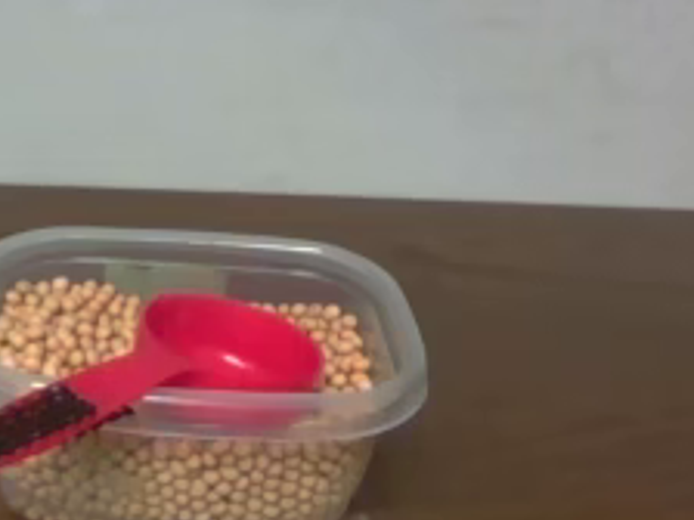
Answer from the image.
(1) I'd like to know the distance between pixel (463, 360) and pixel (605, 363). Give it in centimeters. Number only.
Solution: 6.7
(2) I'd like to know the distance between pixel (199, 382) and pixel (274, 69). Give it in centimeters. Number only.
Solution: 32.2
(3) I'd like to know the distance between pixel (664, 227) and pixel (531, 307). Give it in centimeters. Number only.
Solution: 15.9
